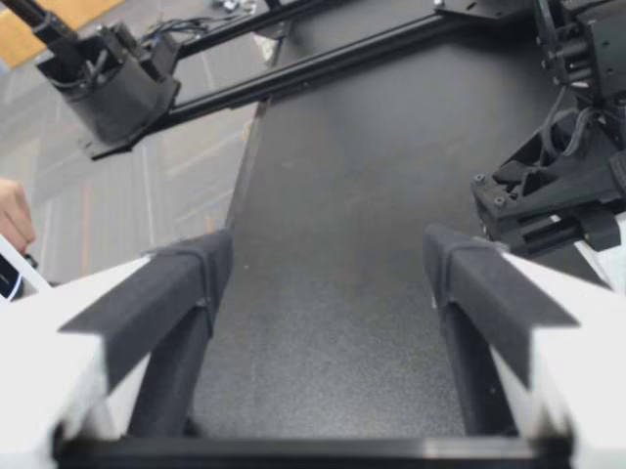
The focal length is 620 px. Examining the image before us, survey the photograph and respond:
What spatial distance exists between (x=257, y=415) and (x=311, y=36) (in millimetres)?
506

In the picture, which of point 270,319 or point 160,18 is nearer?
point 270,319

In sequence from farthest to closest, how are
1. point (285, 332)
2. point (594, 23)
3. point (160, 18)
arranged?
point (160, 18), point (285, 332), point (594, 23)

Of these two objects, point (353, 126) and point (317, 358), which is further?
point (353, 126)

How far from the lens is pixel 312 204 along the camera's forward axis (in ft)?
1.82

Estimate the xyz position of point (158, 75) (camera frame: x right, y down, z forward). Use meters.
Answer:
(-0.199, -0.221, 0.822)

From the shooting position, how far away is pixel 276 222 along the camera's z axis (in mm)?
561

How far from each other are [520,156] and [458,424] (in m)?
0.16

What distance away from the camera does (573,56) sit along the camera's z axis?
0.891 feet

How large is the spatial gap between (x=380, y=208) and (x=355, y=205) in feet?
0.08

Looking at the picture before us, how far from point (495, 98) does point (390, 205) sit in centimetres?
13.6

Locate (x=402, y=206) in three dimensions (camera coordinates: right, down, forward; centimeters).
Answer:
(7.4, -2.9, 50.1)

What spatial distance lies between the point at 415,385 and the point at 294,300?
0.432 feet

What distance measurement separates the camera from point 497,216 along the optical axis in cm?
32.0

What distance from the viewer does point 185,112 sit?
2.528 ft

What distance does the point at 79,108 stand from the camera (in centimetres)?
75.8

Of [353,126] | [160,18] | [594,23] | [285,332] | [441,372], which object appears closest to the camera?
[594,23]

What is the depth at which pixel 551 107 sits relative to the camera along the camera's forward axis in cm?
49.7

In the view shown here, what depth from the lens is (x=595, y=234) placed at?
306 mm

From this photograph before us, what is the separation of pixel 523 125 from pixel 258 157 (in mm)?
267

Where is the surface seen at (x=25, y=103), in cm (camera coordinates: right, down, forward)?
(-149.1, -73.7, 326.7)

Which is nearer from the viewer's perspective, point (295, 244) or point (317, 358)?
point (317, 358)

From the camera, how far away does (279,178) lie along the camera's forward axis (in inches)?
23.77
